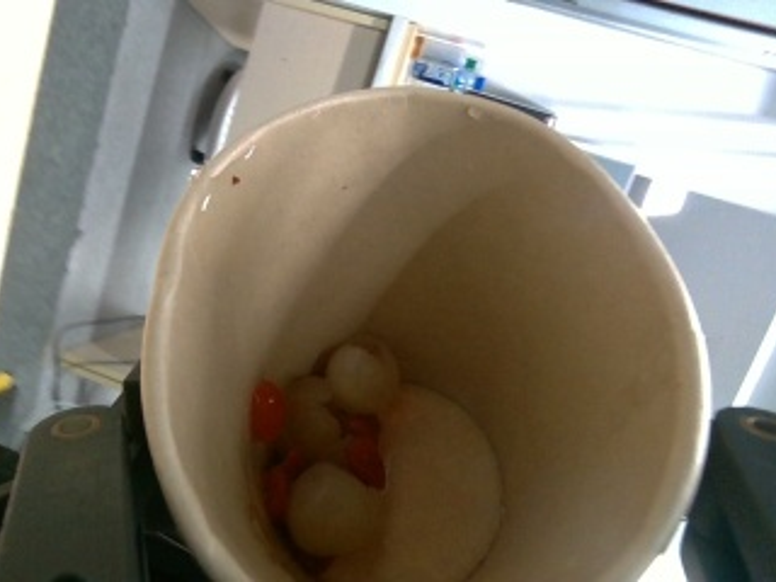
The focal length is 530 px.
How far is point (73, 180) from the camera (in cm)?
139.6
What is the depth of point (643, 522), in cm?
6.4
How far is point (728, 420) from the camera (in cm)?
6.8
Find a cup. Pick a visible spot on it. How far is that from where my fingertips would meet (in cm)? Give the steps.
Where the fingertips would meet: pixel (384, 330), depth ≈ 11.2 cm
Cup: pixel (558, 301), depth ≈ 9.6 cm
Ahead = object depth - fingertip depth = 9.6 - 11.2 = -1.6 cm
Right of the fingertips ≈ 3.1 cm
Down from the fingertips ≈ -0.6 cm
Total distance = √(ahead² + right² + down²) = √((-1.6)² + 3.1² + (-0.6)²) = 3.5 cm
